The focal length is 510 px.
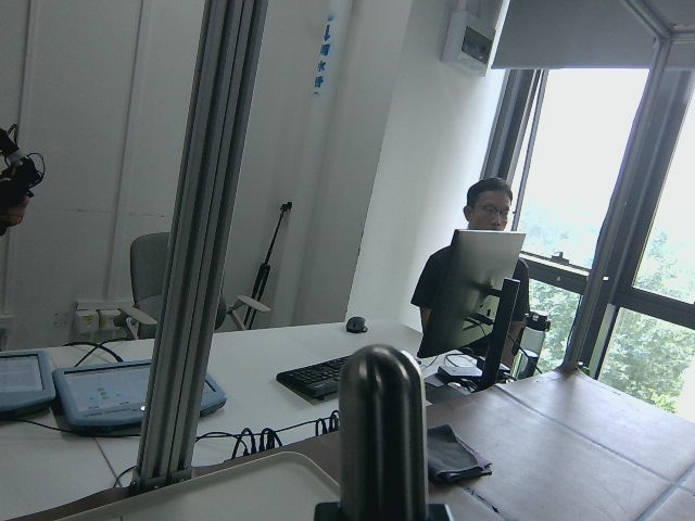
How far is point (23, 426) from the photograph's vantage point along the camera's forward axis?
87.0cm

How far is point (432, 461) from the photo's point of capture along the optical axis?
798 millimetres

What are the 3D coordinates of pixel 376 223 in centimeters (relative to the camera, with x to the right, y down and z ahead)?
(14.4, -20.6, 257.5)

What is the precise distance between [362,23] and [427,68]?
1.287 ft

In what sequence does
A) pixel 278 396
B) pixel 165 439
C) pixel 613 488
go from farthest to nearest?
pixel 278 396
pixel 613 488
pixel 165 439

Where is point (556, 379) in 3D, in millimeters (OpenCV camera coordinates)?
(555, 309, 1346)

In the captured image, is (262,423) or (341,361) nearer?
(262,423)

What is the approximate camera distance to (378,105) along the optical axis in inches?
96.47

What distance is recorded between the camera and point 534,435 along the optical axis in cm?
99.5

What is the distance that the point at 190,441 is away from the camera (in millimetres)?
637

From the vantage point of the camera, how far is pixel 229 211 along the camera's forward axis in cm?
59.0

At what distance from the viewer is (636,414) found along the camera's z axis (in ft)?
3.988

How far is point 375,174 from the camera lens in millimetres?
2472

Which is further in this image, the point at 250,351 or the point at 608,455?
the point at 250,351

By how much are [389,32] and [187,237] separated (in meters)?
2.148

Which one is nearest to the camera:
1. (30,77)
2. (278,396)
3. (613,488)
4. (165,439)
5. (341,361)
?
(165,439)

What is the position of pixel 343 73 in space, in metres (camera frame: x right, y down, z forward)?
(-0.022, -0.973, 2.583)

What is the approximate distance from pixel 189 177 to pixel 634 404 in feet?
4.072

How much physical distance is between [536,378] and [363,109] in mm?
1650

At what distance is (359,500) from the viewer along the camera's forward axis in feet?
0.393

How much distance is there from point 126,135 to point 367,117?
113.8cm

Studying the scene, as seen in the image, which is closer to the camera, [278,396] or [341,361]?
[278,396]

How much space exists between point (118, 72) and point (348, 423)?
2506mm
